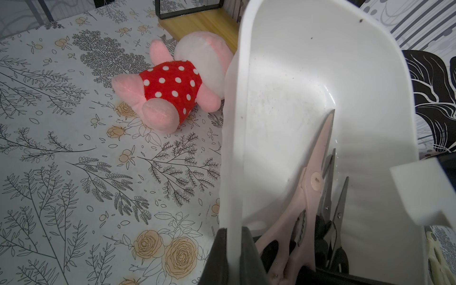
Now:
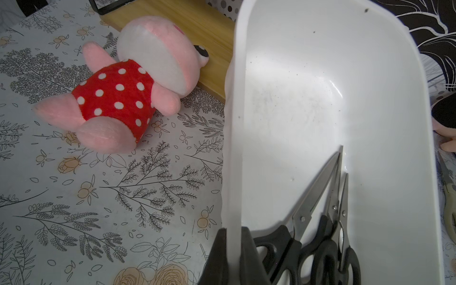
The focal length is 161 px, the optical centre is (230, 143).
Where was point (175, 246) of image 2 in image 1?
[191, 222]
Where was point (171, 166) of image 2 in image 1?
[197, 155]
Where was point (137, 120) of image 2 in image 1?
[184, 109]
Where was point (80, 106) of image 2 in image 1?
[144, 87]
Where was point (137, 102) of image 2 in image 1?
[187, 95]
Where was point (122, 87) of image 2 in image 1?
[179, 81]
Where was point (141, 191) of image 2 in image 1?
[170, 169]
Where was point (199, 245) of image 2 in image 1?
[211, 227]
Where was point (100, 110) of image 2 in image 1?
[160, 94]
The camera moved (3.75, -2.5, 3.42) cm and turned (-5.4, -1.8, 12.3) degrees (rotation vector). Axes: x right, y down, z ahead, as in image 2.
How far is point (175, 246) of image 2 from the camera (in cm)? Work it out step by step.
Same point in image 1: (191, 222)
Lens distortion: small, but non-square pixels can throw off triangulation
Depth ≈ 17.9 cm
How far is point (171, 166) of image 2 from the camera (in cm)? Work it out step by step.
Same point in image 1: (197, 155)
Lens distortion: small
Corrected for the turn = (197, 155) rotated by (5.4, 1.8, -12.3) degrees = (204, 146)
Shift in x = 204 - 171 = 33 px
Pixels from centre = 204 - 230 = -26 px
Depth = (focal length × move right - pixels from centre × move ahead) / shift = (161 × 3.75 - (-26) × 3.42) / 33 = (603.75 - (-88.92)) / 33 = 692.67 / 33 = 21.0 cm
